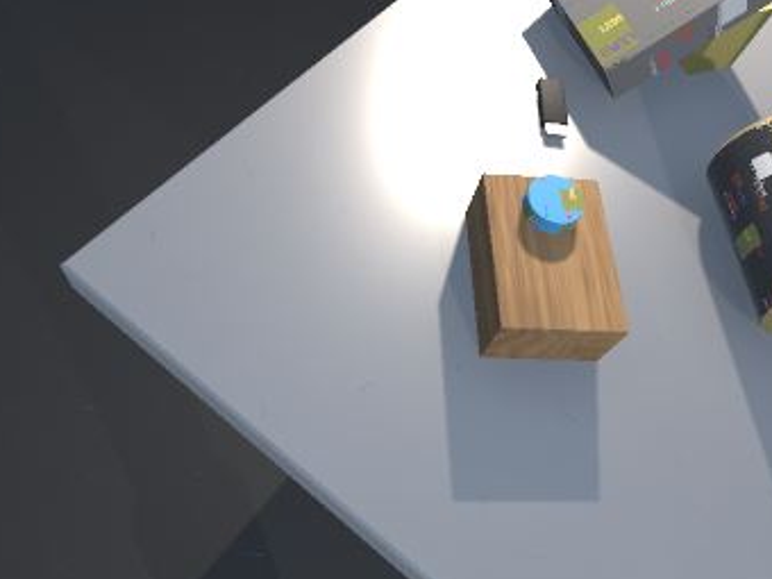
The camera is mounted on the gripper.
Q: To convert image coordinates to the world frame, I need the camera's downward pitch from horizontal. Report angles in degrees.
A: 61
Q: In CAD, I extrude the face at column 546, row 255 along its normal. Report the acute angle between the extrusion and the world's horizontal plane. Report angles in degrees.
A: 90
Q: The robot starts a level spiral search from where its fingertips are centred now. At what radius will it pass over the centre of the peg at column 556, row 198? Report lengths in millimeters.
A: 241
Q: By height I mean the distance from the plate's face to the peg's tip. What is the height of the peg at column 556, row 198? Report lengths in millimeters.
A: 10
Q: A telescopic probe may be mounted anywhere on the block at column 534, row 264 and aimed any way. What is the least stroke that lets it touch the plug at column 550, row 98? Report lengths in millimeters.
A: 60
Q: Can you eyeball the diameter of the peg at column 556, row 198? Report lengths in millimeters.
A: 31
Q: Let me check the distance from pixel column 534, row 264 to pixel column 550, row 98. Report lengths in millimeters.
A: 155
